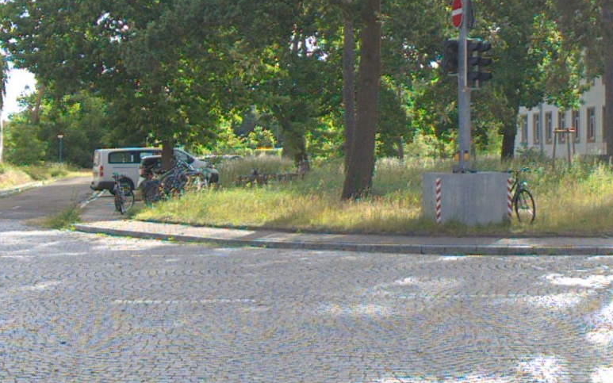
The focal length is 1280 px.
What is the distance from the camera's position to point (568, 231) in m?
22.8

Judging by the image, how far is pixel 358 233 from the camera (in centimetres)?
2399

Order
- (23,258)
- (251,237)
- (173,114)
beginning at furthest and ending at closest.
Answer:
(173,114) > (251,237) > (23,258)

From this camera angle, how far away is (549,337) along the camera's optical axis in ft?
35.8

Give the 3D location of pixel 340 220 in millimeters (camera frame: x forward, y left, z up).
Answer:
(25051, -664, -540)

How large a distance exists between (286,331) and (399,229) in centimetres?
1260

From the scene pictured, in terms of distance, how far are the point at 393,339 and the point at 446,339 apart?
445 mm

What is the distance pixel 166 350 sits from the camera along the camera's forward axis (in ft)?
34.0

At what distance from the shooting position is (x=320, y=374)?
9.12 meters

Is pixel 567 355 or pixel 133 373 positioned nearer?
pixel 133 373

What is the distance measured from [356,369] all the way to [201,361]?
3.82ft

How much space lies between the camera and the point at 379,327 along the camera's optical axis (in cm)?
1163

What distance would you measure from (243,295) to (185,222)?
13.3 meters

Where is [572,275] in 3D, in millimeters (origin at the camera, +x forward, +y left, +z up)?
(15970, -3287, -988)

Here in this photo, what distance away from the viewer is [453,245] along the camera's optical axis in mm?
21494

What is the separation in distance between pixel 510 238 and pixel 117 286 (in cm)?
952

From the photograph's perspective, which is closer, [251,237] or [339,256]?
[339,256]

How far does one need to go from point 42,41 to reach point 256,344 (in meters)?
32.9

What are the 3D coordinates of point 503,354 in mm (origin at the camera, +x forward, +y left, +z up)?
(10090, -1543, -1210)

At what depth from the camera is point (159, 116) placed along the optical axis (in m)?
42.7

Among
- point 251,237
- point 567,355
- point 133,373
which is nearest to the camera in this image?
point 133,373

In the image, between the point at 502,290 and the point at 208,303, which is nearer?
the point at 208,303

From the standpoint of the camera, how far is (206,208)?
2829cm
